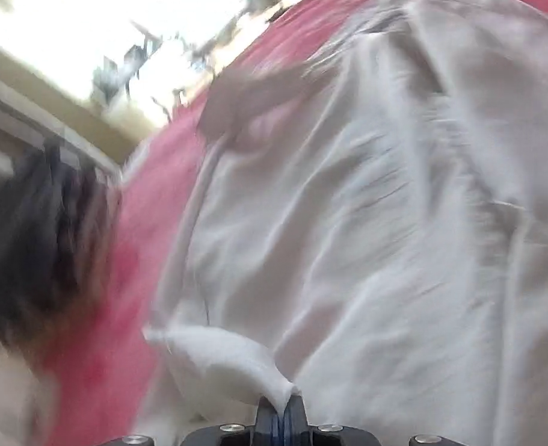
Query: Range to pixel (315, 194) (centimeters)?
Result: 34.7
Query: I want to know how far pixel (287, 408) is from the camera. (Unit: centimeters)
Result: 11.3
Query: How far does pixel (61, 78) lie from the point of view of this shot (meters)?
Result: 1.860
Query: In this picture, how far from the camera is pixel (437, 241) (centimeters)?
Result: 23.8
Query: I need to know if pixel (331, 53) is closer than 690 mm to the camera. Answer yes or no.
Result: yes
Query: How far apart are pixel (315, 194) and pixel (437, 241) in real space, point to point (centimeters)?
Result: 12.7
